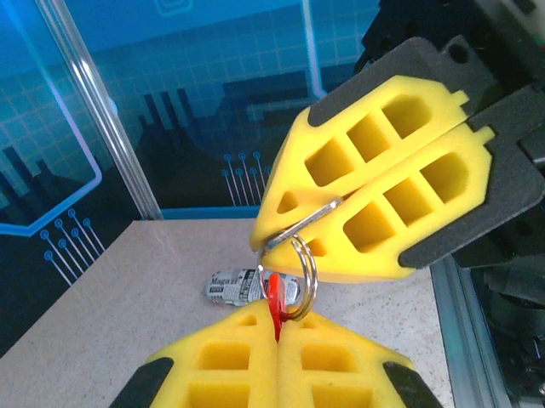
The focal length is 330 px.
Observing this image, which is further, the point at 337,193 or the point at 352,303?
the point at 352,303

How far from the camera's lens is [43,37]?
653 millimetres

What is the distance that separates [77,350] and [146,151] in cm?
46.9

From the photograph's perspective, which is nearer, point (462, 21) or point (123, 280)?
point (462, 21)

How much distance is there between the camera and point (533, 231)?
10.7 centimetres

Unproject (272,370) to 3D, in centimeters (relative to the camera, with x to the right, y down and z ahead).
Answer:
(0.0, 3.1, 6.1)

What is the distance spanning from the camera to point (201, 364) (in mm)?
66

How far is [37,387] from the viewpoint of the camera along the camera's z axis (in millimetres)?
499

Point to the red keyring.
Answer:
(274,301)

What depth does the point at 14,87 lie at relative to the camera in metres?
0.605

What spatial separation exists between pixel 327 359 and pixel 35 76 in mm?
790

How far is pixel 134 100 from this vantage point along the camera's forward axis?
752mm

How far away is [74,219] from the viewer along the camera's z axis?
715mm

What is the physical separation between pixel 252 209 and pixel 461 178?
0.757 metres

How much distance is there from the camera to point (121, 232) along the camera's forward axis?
837 millimetres

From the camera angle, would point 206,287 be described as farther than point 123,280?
No

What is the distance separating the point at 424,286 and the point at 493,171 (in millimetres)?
487

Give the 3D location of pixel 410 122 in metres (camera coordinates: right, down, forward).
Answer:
(0.036, -0.021, 0.087)
